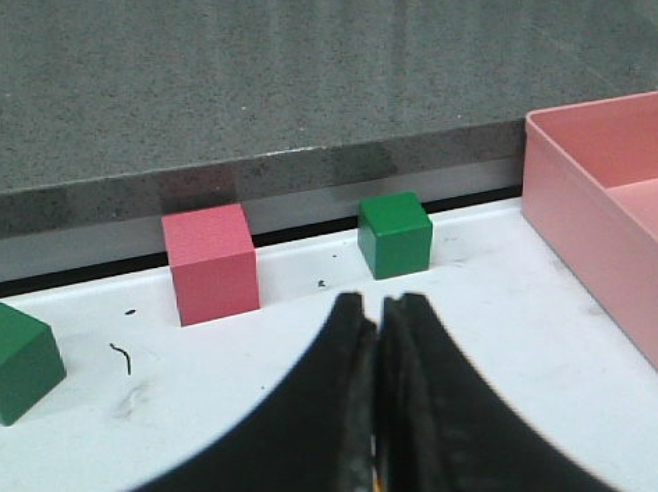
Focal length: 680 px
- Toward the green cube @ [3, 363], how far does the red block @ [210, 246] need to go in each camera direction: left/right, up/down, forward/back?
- Left: 106 millimetres; down: 64 millimetres; back: 77 millimetres.
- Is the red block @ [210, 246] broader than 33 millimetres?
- Yes.
